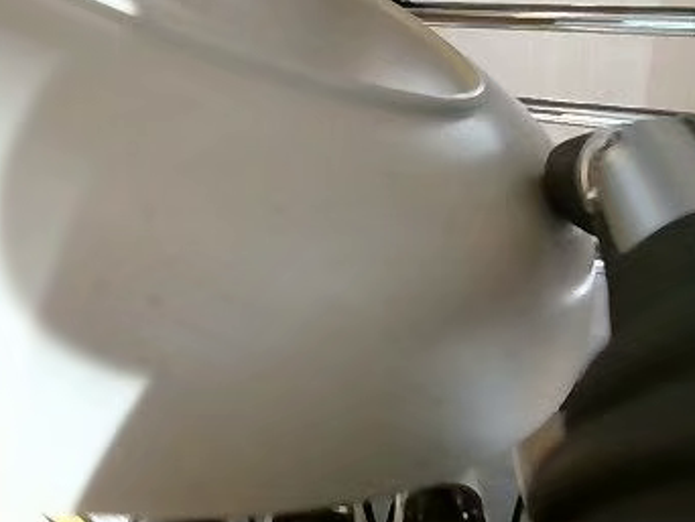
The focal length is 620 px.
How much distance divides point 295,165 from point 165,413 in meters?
0.032

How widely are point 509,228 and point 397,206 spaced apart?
0.061 ft

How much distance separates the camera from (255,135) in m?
0.075

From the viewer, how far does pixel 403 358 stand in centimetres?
8.1

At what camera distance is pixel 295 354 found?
76mm

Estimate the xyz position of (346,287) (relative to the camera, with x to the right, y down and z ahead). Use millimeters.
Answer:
(0, 3, 78)

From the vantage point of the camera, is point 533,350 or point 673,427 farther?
point 533,350

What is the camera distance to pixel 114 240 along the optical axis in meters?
0.070

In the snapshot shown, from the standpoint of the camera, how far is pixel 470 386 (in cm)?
8.5

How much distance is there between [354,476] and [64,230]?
0.045m

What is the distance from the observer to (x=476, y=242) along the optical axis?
0.283ft

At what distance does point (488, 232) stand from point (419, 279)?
13 mm

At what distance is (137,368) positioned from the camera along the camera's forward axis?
0.071 metres

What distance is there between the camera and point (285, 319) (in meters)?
0.076

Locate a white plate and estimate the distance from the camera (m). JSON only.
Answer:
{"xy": [135, 200], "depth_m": 0.070}

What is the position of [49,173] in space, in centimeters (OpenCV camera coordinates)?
(-3.2, -0.9, 6.8)
